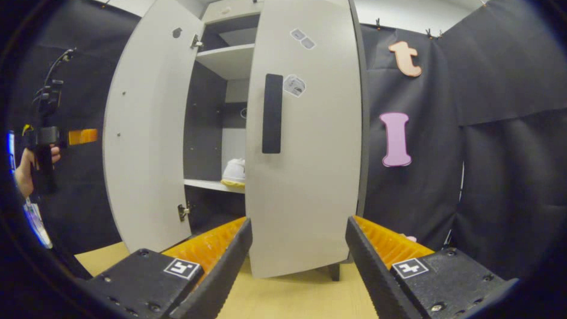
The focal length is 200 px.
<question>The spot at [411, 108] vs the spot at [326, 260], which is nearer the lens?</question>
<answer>The spot at [326, 260].</answer>
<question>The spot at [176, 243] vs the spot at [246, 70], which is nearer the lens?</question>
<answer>The spot at [176, 243].</answer>
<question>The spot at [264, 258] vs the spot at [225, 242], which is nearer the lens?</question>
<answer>The spot at [225, 242].</answer>
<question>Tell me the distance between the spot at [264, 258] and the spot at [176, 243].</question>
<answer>0.276 m.</answer>
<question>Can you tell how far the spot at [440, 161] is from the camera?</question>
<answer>0.759 m.</answer>
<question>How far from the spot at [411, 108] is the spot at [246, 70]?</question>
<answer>0.830 m.</answer>
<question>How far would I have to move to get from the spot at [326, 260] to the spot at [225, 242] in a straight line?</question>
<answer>0.390 m.</answer>
